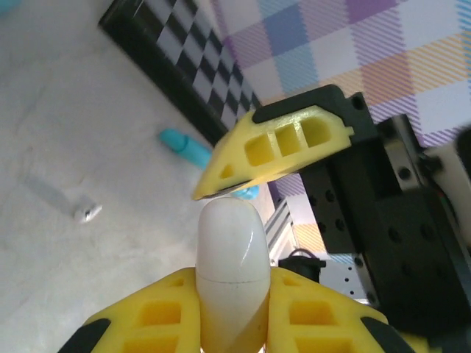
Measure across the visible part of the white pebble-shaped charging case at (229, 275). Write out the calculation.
Physical size ≈ 1.9 cm
Edge pixels: (195, 275), (270, 275)
Size in the image = 270 − 195 = 75 px
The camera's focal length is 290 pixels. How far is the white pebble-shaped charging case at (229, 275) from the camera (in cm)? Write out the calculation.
Depth = focal length × physical size ÷ size in the image = 290 × 1.9 ÷ 75 = 7.3 cm
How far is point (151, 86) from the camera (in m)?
0.417
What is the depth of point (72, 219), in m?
0.285
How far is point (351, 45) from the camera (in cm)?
61.1
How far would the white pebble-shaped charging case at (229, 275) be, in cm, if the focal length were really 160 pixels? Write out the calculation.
Depth = focal length × physical size ÷ size in the image = 160 × 1.9 ÷ 75 = 4.1 cm
